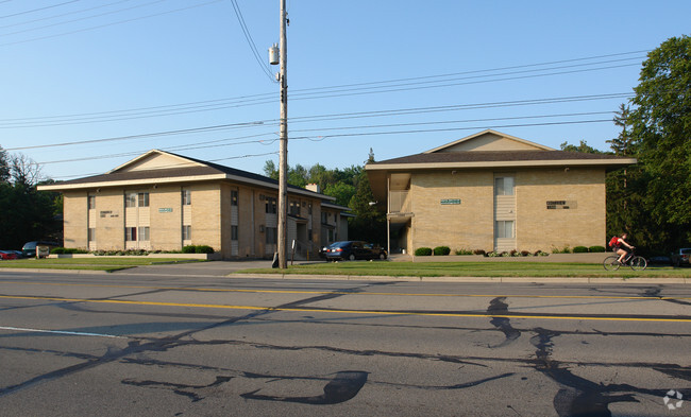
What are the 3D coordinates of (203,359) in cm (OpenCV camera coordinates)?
(-183, 195, 610)

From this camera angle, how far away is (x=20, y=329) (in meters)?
8.12

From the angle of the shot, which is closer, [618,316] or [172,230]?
[618,316]

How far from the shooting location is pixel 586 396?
15.1ft

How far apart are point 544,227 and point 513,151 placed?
6.15 meters

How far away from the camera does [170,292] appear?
13109 mm

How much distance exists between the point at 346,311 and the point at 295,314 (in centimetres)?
105

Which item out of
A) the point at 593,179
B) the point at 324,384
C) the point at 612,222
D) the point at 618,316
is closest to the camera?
the point at 324,384

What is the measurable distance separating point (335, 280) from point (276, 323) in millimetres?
8670

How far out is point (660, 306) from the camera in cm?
966

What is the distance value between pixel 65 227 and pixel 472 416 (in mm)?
45790

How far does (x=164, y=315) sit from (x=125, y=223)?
109 ft

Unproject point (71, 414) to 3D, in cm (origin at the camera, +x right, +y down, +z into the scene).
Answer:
(-253, 191, 437)

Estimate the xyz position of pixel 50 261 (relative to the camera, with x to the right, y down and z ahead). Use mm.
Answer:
(-18400, 3315, 29469)

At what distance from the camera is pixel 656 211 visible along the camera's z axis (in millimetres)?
37188

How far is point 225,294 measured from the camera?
12328mm

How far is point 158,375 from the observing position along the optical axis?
5480mm

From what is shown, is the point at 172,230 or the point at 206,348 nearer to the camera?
the point at 206,348

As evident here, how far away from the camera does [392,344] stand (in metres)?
6.73

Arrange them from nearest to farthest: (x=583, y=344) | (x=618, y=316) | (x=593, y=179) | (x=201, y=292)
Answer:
(x=583, y=344)
(x=618, y=316)
(x=201, y=292)
(x=593, y=179)

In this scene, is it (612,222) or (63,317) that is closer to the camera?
(63,317)

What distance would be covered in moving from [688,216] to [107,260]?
136 feet

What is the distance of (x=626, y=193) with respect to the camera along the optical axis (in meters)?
47.3
